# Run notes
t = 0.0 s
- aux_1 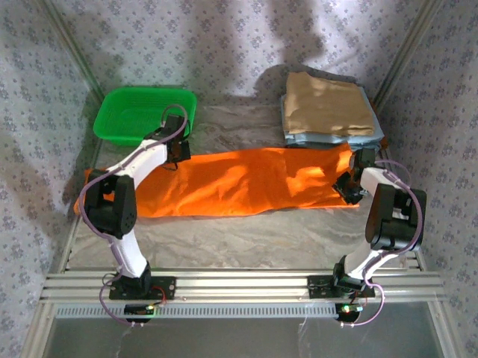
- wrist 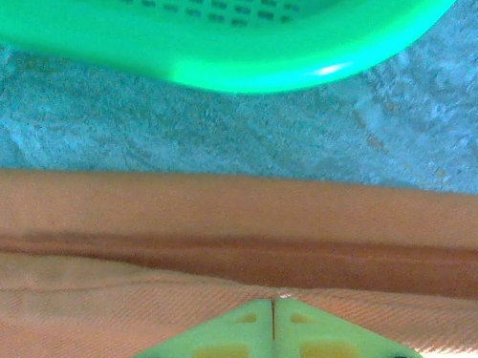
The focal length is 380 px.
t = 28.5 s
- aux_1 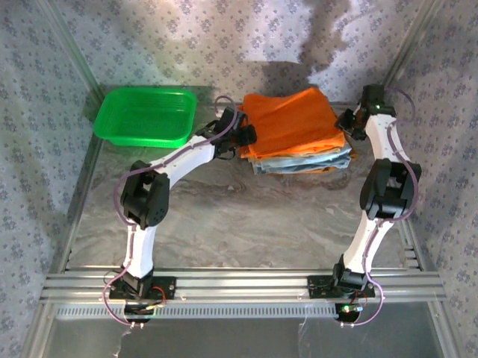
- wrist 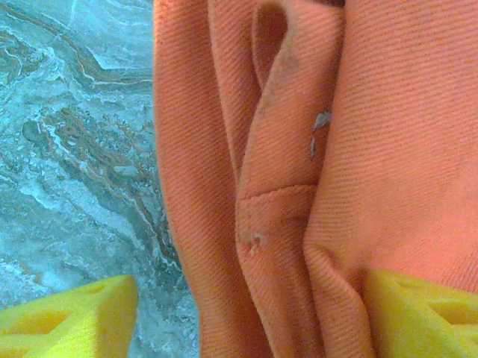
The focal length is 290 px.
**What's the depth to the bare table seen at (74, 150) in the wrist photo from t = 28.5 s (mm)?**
204

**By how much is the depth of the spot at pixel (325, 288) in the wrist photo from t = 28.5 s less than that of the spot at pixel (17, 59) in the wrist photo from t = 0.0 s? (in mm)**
118

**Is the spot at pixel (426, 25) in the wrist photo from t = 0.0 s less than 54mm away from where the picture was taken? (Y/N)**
N

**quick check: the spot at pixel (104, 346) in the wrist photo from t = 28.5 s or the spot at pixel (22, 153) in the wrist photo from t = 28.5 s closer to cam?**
spot at pixel (104, 346) in the wrist photo from t = 28.5 s

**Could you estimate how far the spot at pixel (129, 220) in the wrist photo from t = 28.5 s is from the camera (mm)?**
206

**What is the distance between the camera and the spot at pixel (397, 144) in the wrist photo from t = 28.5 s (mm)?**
70

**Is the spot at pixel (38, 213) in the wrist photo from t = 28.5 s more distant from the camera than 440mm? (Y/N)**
N

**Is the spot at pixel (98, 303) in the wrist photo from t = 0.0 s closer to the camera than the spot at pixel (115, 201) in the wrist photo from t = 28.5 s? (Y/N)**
Y

